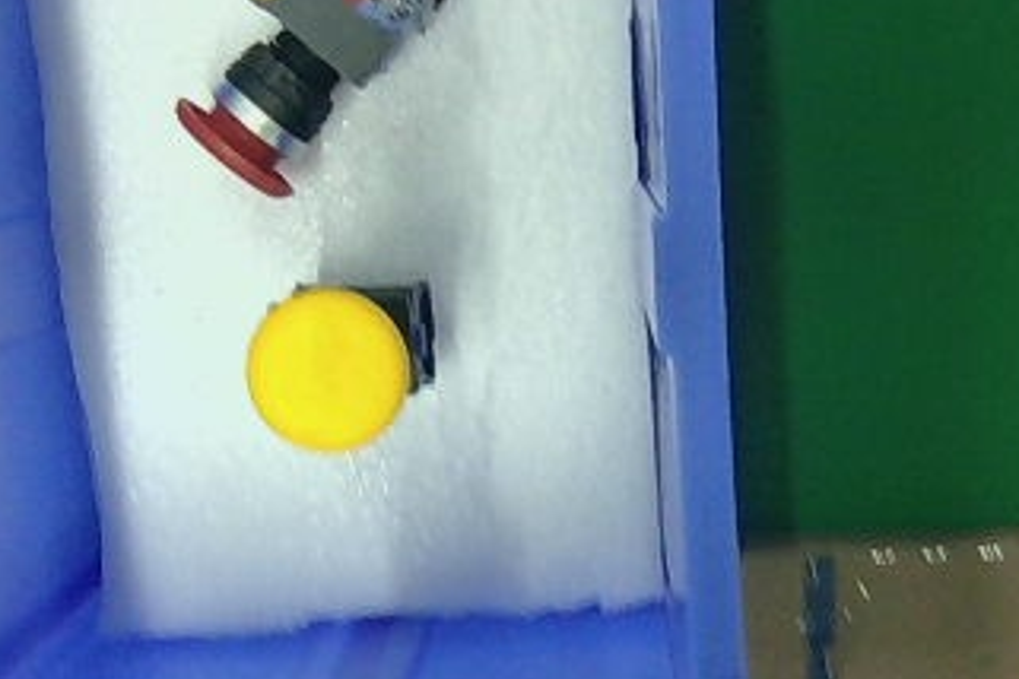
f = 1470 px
Q1. What's the depth of the yellow cap in this frame? Tell me briefly.
A1. Maybe 34.6cm.

Q2. Let me know whether the yellow cap exceeds 6.1cm in width. (yes/no)
A2. No.

